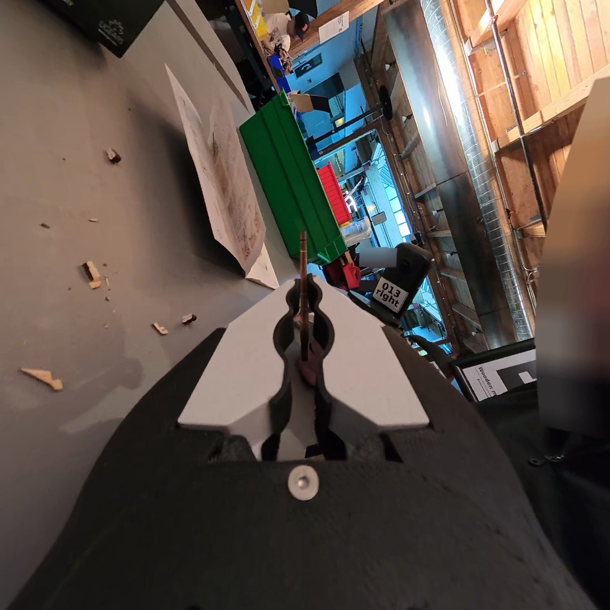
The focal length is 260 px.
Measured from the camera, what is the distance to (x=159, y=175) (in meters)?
0.188

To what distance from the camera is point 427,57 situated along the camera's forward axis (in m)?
3.469

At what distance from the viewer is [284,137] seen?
45.5cm

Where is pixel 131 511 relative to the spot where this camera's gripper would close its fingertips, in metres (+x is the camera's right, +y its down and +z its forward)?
(-0.031, 0.052, -0.106)

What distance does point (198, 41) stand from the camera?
443mm

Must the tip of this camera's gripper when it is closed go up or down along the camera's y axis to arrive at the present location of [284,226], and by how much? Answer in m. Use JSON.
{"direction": "up", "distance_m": 0.131}

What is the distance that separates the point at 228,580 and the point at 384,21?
17.977 ft

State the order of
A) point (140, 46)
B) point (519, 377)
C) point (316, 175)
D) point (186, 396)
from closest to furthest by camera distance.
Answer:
point (186, 396) < point (140, 46) < point (316, 175) < point (519, 377)

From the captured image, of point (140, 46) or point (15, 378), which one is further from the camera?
point (140, 46)

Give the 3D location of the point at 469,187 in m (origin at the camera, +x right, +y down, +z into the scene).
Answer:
(2.396, -1.711, 3.729)

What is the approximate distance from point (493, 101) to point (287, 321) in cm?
478.0

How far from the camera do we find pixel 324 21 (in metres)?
3.229

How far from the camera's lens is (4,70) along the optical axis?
110 millimetres

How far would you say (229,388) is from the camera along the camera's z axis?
0.072 m

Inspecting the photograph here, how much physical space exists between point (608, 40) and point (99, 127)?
398.1 cm

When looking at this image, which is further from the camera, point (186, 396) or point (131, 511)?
point (186, 396)

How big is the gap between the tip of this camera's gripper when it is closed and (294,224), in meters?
0.345

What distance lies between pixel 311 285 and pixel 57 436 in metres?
0.105

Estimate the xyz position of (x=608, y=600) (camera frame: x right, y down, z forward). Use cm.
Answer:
(19.6, 19.1, 16.5)

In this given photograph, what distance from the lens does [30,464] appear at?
7.5 cm

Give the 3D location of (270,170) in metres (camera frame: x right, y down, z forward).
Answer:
(-0.063, -0.247, 0.471)

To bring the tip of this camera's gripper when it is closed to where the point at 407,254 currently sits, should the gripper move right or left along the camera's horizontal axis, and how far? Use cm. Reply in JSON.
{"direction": "right", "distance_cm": 11.4}

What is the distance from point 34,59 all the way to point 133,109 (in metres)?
0.067

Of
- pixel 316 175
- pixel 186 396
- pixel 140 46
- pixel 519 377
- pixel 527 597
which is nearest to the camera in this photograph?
pixel 527 597

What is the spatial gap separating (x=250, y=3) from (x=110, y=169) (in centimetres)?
299.6

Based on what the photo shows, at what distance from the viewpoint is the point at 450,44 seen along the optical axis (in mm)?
3020

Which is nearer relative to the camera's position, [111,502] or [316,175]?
[111,502]
